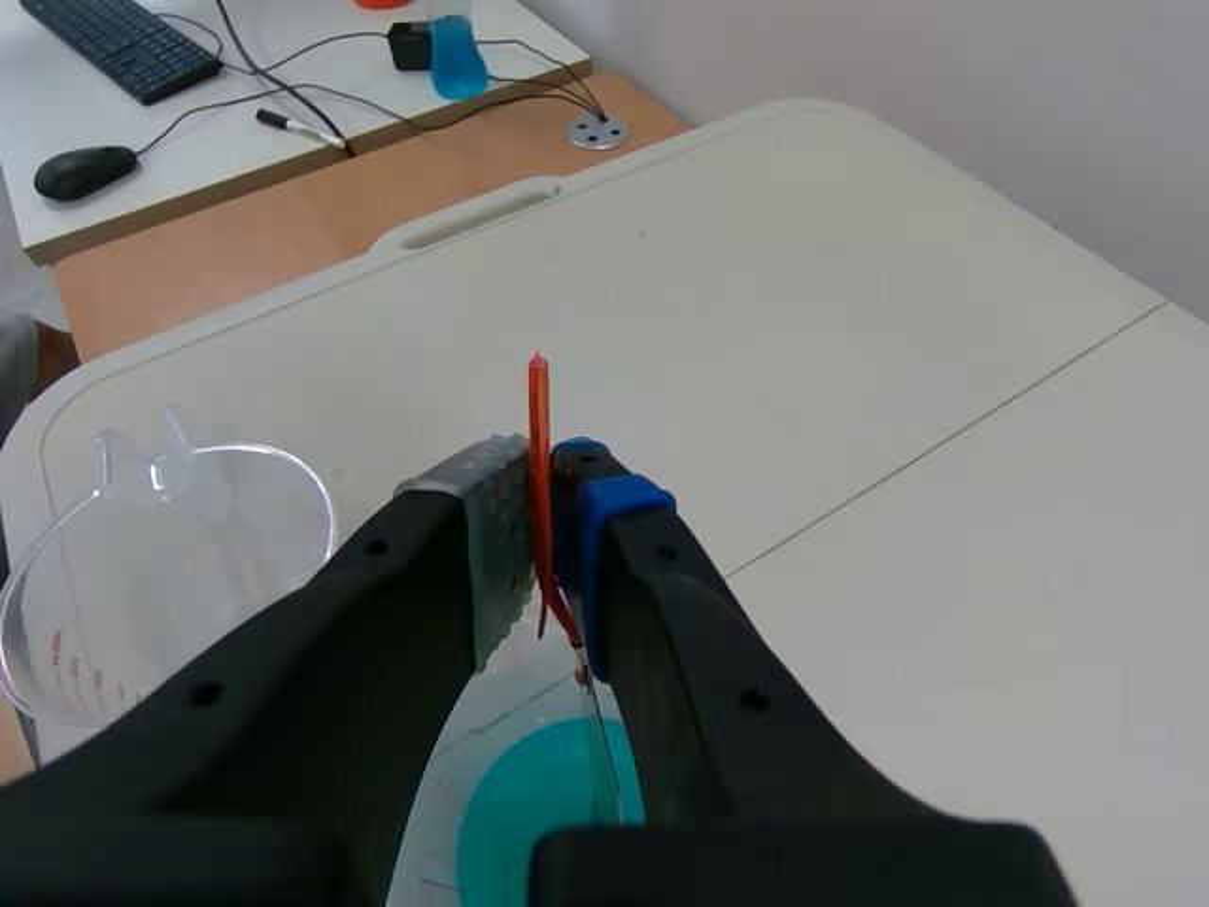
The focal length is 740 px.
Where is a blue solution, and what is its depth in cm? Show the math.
Location: (459, 70)
Endpoints: (432, 63), (478, 52)
Size in pixels = √((478 - 432)² + (63 - 52)²) = 47 px
Actual size ≈ 5.8 cm
Distance = focal length × actual size / size in pixels = 740 × 5.8 / 47 = 91.3 cm
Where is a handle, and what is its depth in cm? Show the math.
Location: (526, 193)
Endpoints: (377, 250), (560, 180)
Size in pixels = √((560 - 377)² + (250 - 180)²) = 196 px
Actual size ≈ 12.3 cm
Distance = focal length × actual size / size in pixels = 740 × 12.3 / 196 = 46.4 cm
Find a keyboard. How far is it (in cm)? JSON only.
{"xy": [123, 38], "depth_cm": 98.0}
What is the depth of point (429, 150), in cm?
85.9
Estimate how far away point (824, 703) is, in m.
0.273
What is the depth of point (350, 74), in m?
0.945
